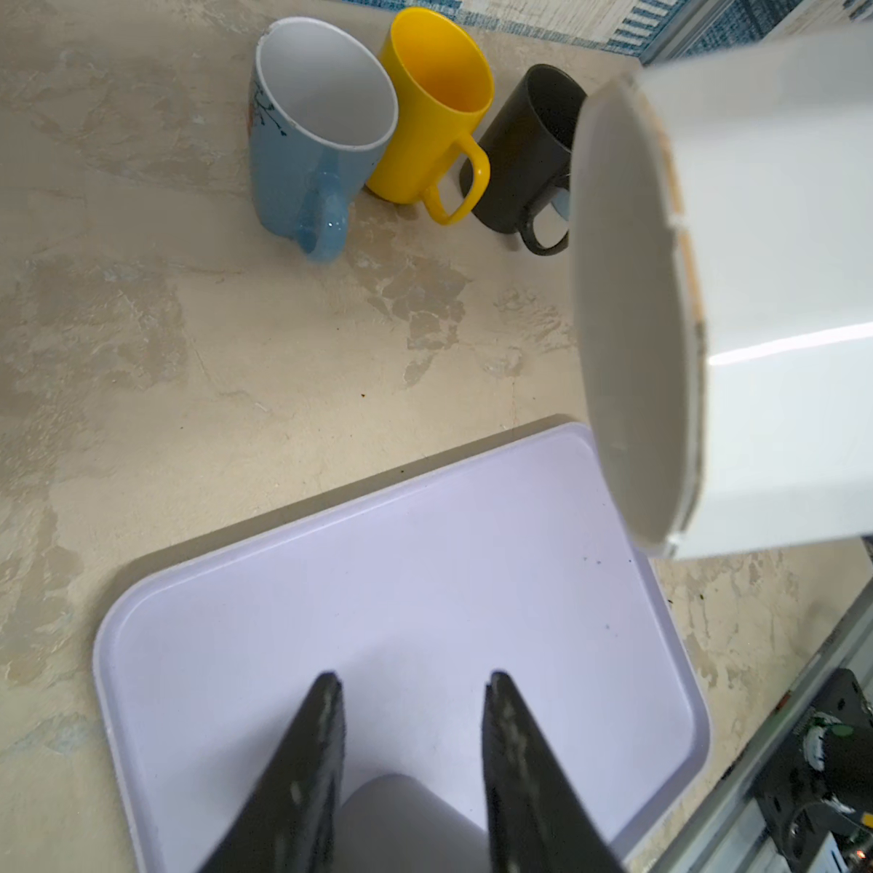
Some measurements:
Query: When the white mug near 861,204 and the blue handle near 323,225 are slid together sideways, which edge of the white mug near 861,204 makes contact, left or right?
Result: left
Query: If a function returns true when its first argument is nearer the camera, does `check(the blue handle near 323,225, the white mug near 861,204)` return true?
Result: no
Query: If a card slides sideways across the lens and the blue handle near 323,225 is still visible after the matt black mug near 527,143 is hidden, which side did the card come from, right or left?
Result: right
